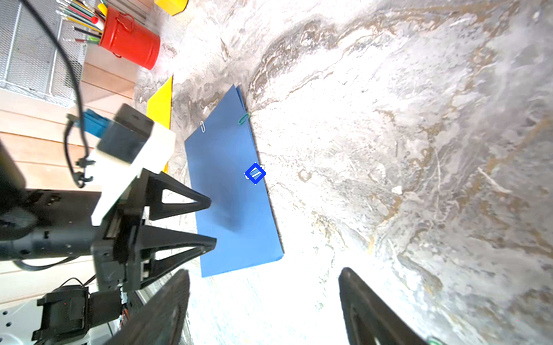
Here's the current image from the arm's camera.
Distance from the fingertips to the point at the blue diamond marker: 0.15 metres.
